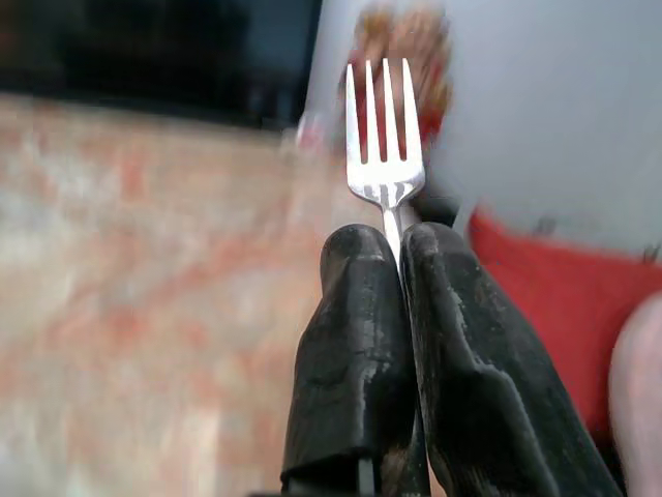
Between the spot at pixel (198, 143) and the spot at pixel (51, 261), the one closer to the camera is the spot at pixel (51, 261).
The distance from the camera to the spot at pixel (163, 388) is 27.0 cm.
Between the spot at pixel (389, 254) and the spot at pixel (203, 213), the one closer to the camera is the spot at pixel (389, 254).
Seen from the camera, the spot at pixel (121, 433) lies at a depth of 23.8 cm.
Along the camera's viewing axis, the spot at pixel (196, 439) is 24.4 cm out.
